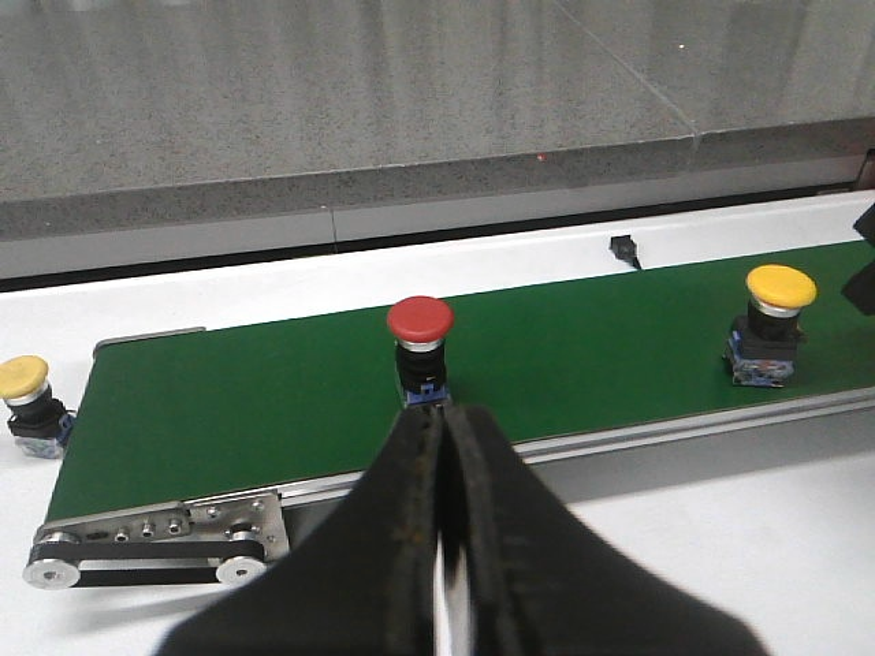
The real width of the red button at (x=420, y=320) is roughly 3.8 centimeters.
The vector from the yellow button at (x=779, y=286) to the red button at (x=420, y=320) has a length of 21.5 centimeters.
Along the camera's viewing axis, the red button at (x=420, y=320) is 38.1 centimeters out.
